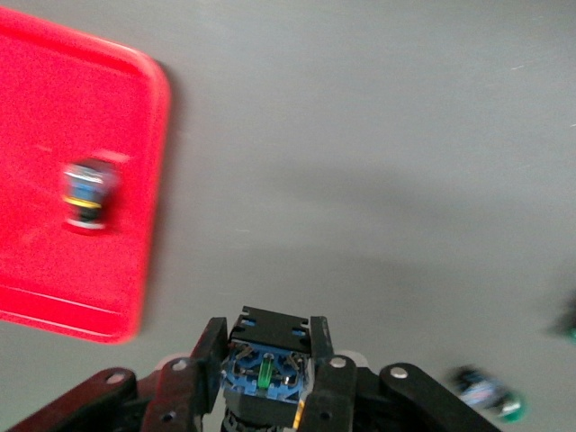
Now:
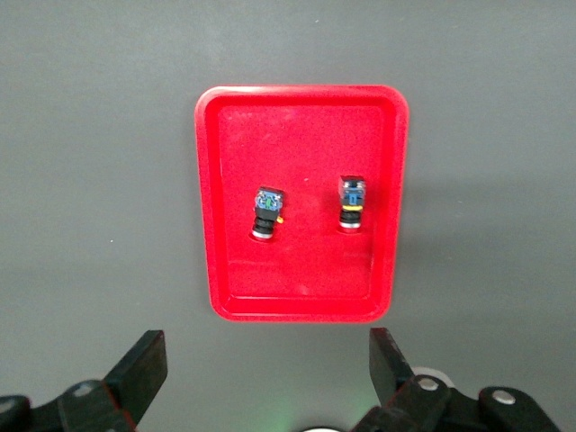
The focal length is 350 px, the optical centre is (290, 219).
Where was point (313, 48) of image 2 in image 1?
out of view
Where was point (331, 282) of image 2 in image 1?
[67, 284]
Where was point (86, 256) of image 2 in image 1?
out of view
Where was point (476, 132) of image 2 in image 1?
[261, 146]
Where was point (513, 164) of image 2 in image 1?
[303, 198]
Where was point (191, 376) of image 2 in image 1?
out of view
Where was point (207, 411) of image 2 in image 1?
out of view
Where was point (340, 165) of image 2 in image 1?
[79, 140]
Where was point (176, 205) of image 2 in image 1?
out of view
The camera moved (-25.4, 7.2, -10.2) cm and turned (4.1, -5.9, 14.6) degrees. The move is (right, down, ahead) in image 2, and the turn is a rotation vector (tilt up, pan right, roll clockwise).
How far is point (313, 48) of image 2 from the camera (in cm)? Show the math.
In image 1: out of view, so can't triangulate
Estimated depth ≈ 43.1 cm
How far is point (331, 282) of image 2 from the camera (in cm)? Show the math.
In image 1: (67, 284)
Lens distortion: small
With the camera's turn undone = (67, 284) rotated by (-4.1, 5.9, -14.6) degrees = (136, 354)
Disparity in x = 136 - 331 = -195 px
Pixels from centre = 136 - 290 = -154 px
Depth = (focal length × move right - pixels from centre × move ahead) / disparity = (350 × (-25.4) - (-154) × (-10.2)) / (-195) = (-8890 - 1570.8) / (-195) = -10460.8 / (-195) = 53.6 cm
